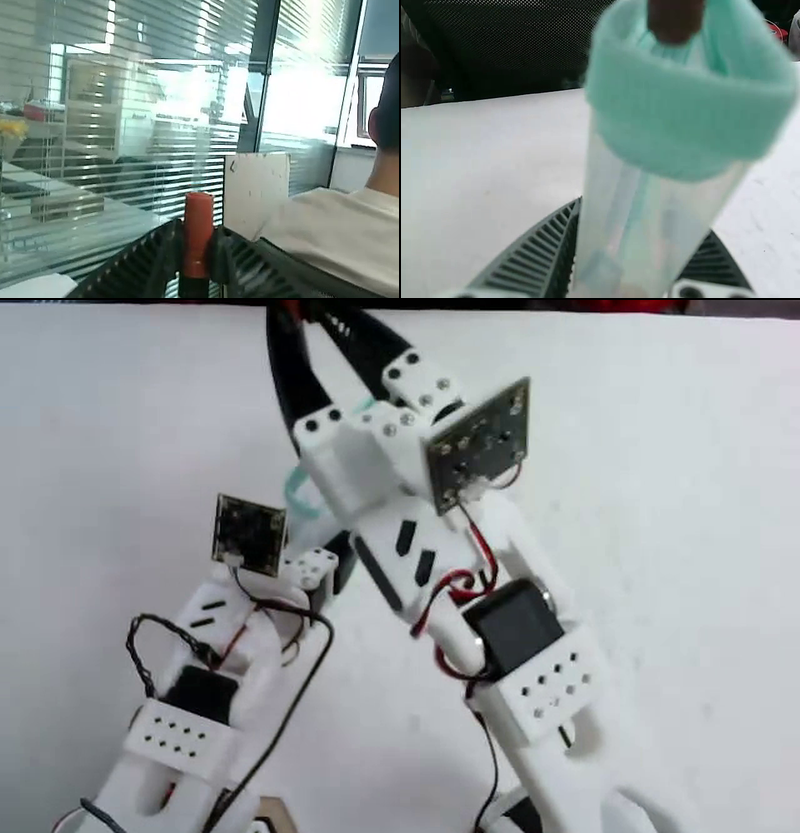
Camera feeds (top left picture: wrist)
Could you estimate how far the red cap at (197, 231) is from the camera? About 13.0 centimeters.
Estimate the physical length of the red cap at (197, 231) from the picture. About 3.0 centimeters.
